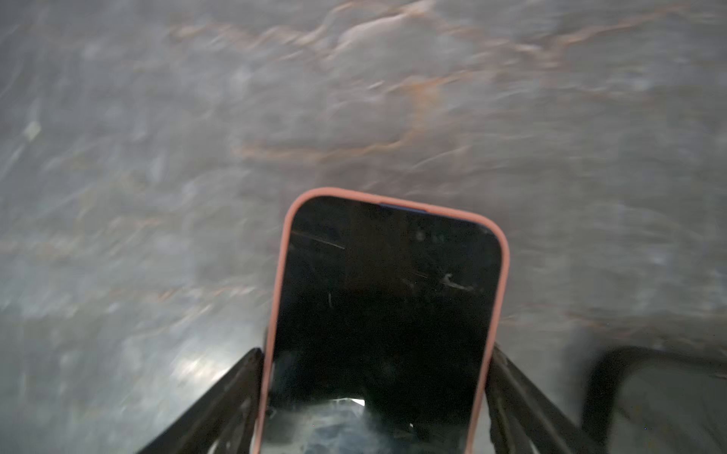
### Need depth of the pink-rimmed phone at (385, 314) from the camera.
8.5 centimeters

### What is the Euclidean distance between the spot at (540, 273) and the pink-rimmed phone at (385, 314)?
5.9 centimeters

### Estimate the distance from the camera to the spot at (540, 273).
9.4 centimeters

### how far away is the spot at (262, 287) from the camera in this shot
9.5 centimeters

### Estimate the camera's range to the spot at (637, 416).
8.7 centimeters

